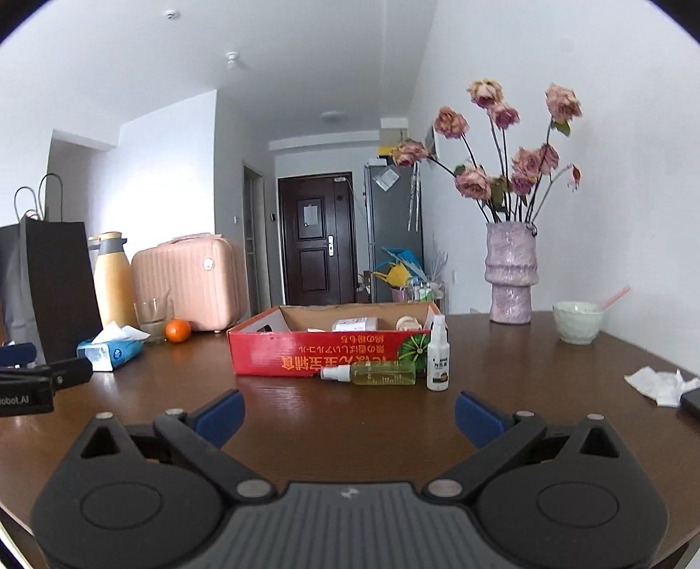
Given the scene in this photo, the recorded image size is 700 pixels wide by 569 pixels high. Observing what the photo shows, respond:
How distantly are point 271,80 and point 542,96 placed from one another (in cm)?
285.7

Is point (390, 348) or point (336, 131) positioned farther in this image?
point (336, 131)

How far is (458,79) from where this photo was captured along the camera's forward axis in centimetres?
140.0

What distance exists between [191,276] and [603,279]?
0.998 metres

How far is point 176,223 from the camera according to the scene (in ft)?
9.165

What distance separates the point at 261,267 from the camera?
169.81 inches

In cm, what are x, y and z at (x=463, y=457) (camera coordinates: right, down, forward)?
(10.2, 12.9, 26.5)

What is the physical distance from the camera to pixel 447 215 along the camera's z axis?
7.103 feet

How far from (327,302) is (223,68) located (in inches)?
146.12

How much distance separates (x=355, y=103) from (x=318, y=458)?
4008mm

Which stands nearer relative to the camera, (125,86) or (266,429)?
(266,429)

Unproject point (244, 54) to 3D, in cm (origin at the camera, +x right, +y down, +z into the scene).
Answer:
(-91.2, -222.4, 198.3)

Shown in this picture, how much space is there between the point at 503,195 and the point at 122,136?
13.123ft

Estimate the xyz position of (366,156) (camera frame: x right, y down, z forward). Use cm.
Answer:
(23.6, -249.2, 463.5)

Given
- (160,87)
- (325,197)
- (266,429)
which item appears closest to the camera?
(266,429)

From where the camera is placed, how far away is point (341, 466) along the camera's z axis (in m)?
0.267

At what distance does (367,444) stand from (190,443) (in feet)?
0.843

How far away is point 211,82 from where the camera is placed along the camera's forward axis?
7.669ft

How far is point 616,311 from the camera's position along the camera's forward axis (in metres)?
0.544

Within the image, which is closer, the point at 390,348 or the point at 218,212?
the point at 390,348

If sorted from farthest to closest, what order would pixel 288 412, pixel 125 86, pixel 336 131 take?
1. pixel 336 131
2. pixel 125 86
3. pixel 288 412

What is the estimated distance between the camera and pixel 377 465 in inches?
10.48

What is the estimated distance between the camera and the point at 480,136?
4.220 ft
